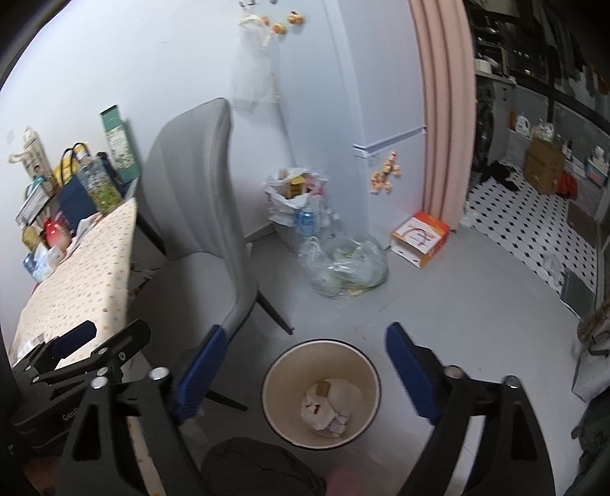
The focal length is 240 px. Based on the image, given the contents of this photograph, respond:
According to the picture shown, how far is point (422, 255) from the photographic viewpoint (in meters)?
0.990

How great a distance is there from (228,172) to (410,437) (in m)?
0.950

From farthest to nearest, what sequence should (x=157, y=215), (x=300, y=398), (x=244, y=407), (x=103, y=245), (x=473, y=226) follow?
(x=473, y=226)
(x=244, y=407)
(x=157, y=215)
(x=300, y=398)
(x=103, y=245)

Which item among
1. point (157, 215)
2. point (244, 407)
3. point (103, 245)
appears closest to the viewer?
point (103, 245)

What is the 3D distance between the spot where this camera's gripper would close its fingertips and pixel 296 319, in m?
0.911

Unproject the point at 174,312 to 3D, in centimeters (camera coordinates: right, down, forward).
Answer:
(-37.9, 14.8, 59.9)

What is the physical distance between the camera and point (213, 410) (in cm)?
77.1

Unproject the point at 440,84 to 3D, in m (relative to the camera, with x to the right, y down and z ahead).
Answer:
(0.559, -0.728, 0.628)

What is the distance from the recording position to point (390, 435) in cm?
59.6

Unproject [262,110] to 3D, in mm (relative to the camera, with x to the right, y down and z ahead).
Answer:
(-207, -747, 972)

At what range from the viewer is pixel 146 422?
0.150 ft

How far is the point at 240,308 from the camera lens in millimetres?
586

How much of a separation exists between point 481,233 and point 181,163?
1508 millimetres

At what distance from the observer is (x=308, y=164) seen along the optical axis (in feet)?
3.599

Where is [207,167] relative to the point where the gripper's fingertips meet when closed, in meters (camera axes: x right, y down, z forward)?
(-0.193, -0.223, 0.279)

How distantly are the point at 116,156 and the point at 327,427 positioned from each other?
1228 millimetres

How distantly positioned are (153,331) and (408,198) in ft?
3.875

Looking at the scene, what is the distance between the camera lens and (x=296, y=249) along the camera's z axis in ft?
4.004

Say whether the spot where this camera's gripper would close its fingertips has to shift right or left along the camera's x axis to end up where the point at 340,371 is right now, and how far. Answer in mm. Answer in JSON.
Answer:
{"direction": "right", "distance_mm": 95}

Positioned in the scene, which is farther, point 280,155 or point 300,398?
point 280,155

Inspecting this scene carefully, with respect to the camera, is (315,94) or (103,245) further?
(315,94)

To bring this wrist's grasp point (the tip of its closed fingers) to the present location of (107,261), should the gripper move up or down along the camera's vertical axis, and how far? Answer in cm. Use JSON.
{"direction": "up", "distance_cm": 3.7}

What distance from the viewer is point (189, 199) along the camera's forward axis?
2.104ft

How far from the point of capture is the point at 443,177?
94.5 centimetres

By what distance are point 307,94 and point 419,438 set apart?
1338 mm

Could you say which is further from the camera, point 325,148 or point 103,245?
point 325,148

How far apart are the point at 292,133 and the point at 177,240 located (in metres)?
0.737
